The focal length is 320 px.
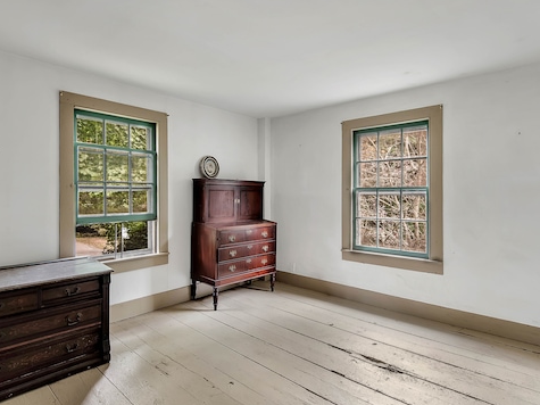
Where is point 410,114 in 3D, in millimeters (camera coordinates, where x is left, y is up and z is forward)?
(-1582, 1003, 3653)

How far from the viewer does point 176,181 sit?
3.85m

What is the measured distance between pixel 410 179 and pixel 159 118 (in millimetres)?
3006

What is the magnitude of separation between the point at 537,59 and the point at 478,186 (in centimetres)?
120

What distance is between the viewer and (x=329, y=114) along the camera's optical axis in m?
4.33

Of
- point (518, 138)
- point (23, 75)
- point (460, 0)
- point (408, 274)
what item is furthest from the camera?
point (408, 274)

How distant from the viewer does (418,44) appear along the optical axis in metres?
2.54

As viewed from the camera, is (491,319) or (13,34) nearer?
(13,34)

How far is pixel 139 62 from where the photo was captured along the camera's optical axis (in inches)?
107

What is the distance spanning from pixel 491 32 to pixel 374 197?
6.81ft

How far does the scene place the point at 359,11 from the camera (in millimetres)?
2051

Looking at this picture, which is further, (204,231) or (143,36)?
(204,231)

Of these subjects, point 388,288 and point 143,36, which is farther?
point 388,288

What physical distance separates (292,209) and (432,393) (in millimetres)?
2815

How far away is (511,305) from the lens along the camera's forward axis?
126 inches

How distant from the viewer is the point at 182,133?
3.88 m

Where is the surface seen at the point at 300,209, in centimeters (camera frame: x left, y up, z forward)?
(-43, -10, 467)

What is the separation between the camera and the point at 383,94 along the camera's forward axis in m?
3.84

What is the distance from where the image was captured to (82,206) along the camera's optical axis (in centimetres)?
306

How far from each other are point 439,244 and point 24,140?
418 cm

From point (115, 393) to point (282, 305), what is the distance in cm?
216

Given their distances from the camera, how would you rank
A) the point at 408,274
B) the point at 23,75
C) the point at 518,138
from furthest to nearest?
the point at 408,274, the point at 518,138, the point at 23,75

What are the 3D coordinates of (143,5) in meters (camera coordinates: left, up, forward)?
(0.80, 1.25, 1.89)
